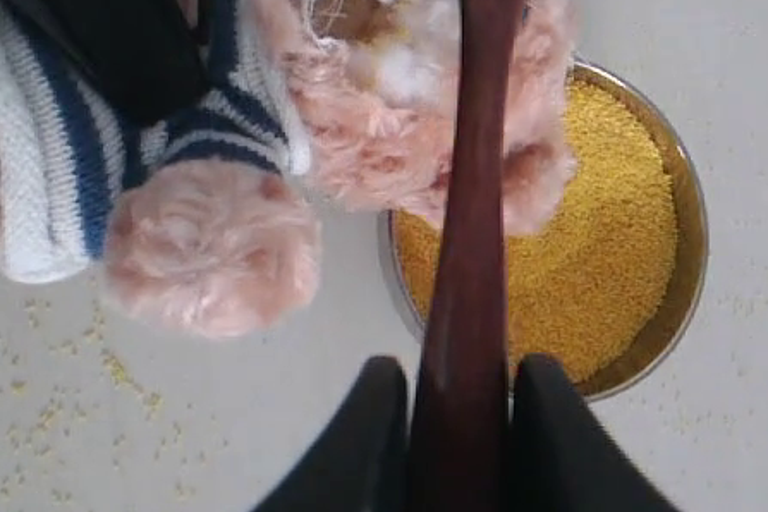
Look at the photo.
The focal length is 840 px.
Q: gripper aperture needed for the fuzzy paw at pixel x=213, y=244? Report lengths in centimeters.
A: 4 centimeters
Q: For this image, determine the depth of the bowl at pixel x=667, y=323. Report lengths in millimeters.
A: 351 millimeters
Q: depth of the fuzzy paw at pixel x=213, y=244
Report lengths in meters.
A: 0.17 meters
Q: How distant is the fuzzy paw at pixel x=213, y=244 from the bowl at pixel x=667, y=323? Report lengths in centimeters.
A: 23 centimeters
